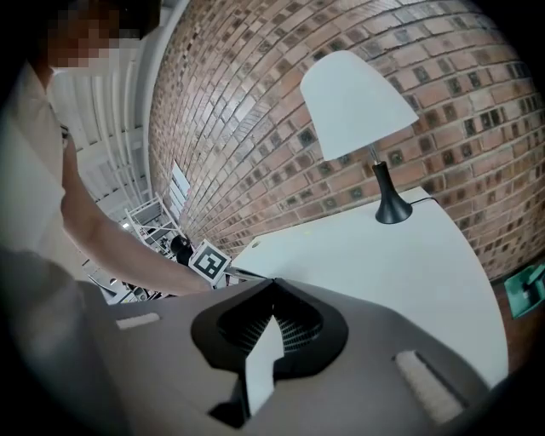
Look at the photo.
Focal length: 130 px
1. Camera-to-point at column 179, row 190 range?
About 1.165 m
2. what is distance between the point at column 334, row 165 and the point at column 232, row 110
About 0.481 m
3. How far into the scene is the point at column 366, row 286, counting from the camera?
About 0.171 m
4. In this picture, how far from the camera is the point at column 232, row 110?
About 0.447 m
5. Is the point at column 267, row 164 or the point at column 174, row 174 the nearer one?
The point at column 267, row 164
